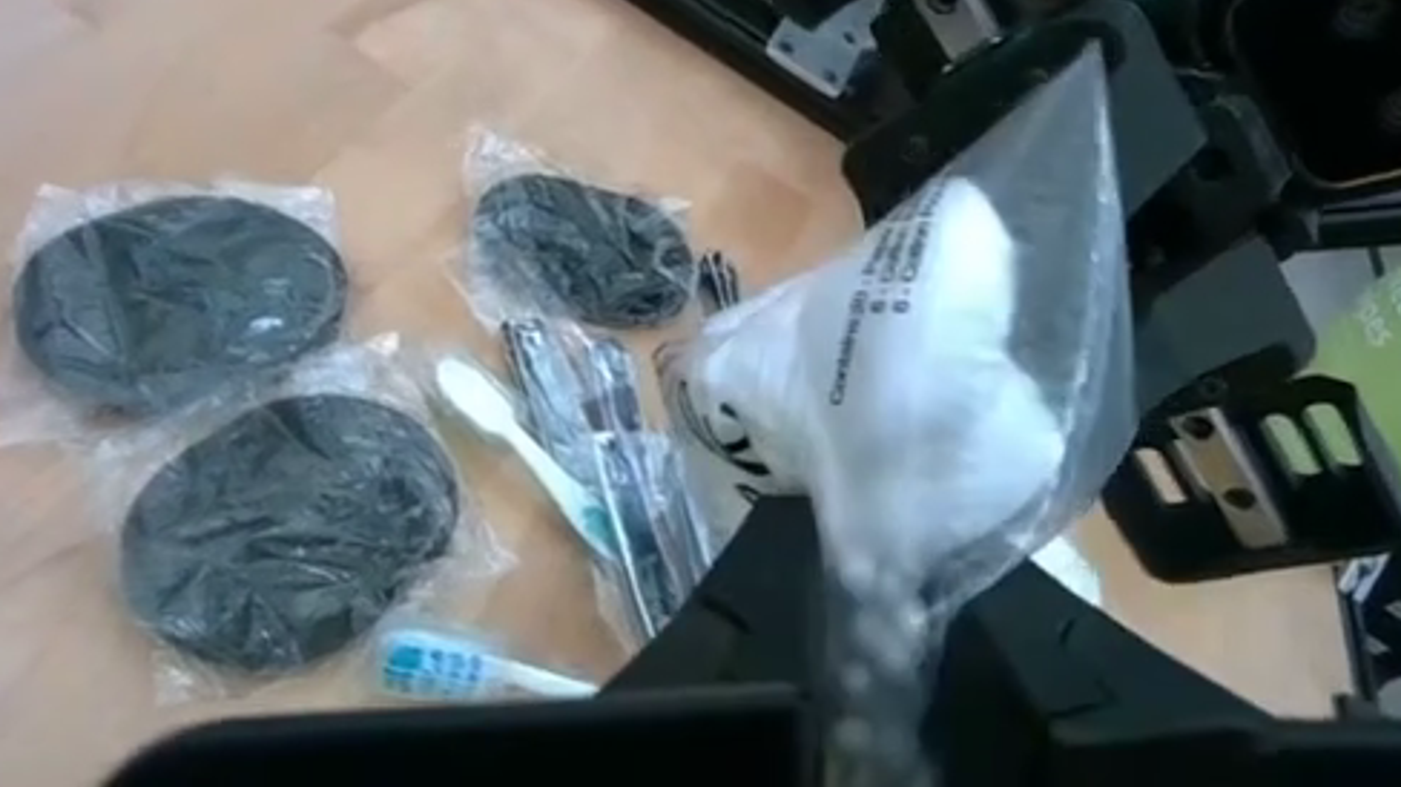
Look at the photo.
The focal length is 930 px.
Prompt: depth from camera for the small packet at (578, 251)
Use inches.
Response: The depth of the small packet at (578, 251) is 15.2 inches.

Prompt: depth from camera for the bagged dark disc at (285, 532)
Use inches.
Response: The depth of the bagged dark disc at (285, 532) is 10.5 inches.

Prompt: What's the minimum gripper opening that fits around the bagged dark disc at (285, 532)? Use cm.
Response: The estimated width of the bagged dark disc at (285, 532) is 9.1 centimetres.

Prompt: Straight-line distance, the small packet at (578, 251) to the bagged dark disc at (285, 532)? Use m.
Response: The vector from the small packet at (578, 251) to the bagged dark disc at (285, 532) has a length of 0.163 metres.

